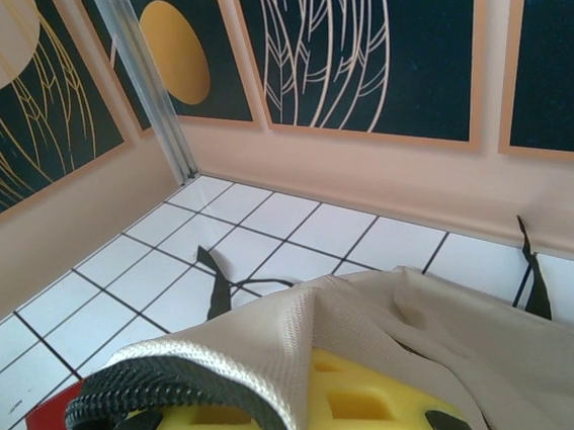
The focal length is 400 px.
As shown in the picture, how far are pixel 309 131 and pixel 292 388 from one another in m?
0.57

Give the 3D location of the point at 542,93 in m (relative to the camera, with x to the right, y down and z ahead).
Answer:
(0.252, -0.120, 0.395)

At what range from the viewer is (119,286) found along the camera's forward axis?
0.59 metres

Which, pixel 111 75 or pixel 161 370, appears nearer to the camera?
pixel 161 370

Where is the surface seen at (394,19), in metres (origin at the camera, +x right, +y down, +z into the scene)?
(0.117, -0.214, 0.439)

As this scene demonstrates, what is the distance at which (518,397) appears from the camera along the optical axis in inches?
12.31

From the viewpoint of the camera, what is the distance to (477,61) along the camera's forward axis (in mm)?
414

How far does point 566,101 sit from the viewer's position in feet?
1.27

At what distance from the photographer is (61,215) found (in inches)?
27.51

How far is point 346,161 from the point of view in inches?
23.76

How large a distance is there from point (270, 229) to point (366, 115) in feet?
0.71

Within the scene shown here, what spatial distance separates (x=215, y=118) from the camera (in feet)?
2.42

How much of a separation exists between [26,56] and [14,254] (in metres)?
0.32

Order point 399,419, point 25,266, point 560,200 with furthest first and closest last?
point 25,266 > point 560,200 > point 399,419

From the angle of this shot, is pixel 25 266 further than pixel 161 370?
Yes

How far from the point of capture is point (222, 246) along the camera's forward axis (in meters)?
0.61

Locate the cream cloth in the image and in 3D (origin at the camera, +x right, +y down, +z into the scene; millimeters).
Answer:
(445, 340), at (144, 114, 360)

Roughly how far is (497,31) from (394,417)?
429mm
